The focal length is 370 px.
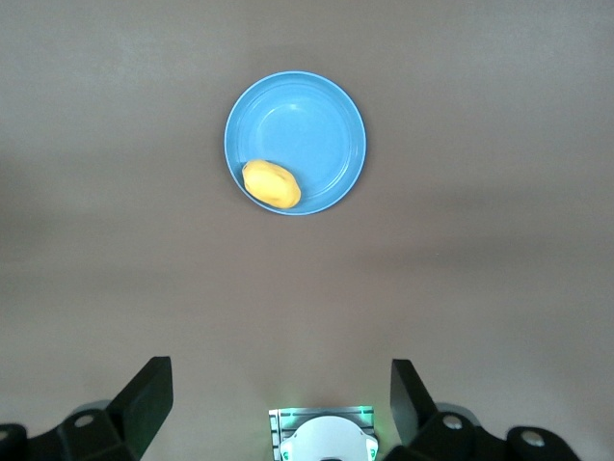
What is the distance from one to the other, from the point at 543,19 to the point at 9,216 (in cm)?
83.2

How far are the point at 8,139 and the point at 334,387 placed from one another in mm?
653

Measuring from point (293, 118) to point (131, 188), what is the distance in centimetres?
26.9

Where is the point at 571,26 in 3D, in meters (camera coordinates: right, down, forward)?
(0.355, -0.274, 0.496)

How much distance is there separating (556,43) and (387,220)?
0.331 metres

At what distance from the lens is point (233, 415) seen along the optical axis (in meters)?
0.682

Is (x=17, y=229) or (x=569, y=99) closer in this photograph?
(x=569, y=99)

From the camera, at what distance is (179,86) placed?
0.527 metres

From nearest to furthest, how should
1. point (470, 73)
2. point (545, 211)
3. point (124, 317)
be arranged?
point (470, 73)
point (545, 211)
point (124, 317)

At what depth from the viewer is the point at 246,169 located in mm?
512

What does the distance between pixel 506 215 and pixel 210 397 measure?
592 millimetres

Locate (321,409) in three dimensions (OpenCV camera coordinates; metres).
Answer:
(0.026, 0.327, 0.678)

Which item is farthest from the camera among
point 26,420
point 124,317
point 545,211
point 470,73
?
point 26,420

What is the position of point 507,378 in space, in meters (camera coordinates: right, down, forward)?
(0.355, 0.262, 0.651)

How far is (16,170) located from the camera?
56.3 cm

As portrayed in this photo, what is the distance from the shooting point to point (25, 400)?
2.237ft

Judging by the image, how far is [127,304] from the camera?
62.5 centimetres

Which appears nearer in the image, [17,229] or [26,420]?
[17,229]

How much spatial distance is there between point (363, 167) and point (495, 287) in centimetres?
29.7

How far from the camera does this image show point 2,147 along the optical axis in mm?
553

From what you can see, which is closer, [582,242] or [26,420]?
[582,242]

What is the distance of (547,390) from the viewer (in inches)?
25.80

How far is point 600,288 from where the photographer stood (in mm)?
599
